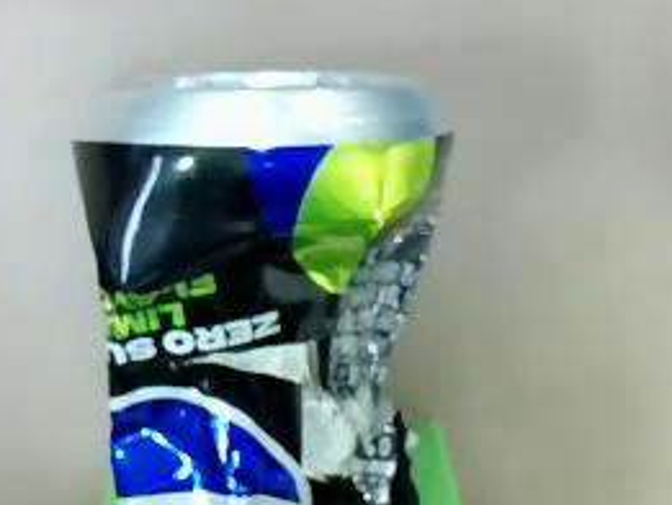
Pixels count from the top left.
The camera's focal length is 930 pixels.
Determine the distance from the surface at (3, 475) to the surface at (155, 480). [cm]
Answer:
6
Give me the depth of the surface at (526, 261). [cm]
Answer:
16
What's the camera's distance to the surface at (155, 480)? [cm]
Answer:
10
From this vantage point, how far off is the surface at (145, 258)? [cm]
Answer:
10
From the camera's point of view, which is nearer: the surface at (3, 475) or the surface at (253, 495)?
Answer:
surface at (253, 495)
